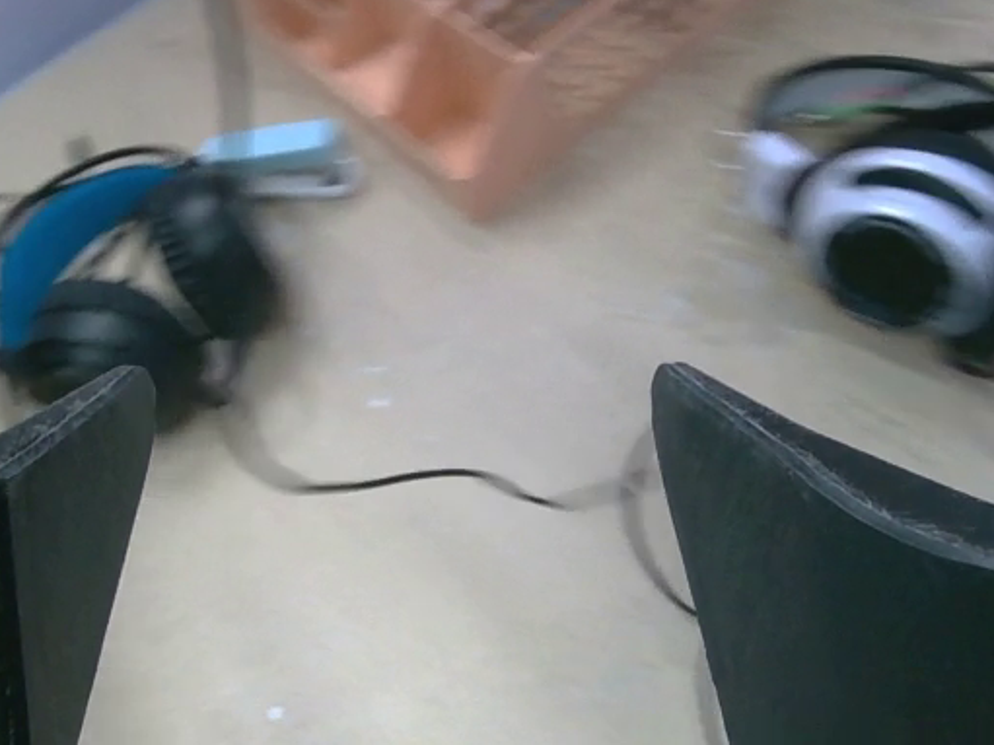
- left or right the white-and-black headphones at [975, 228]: right
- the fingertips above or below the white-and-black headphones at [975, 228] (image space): below
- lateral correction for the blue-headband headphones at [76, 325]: left
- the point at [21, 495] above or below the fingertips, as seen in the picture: below
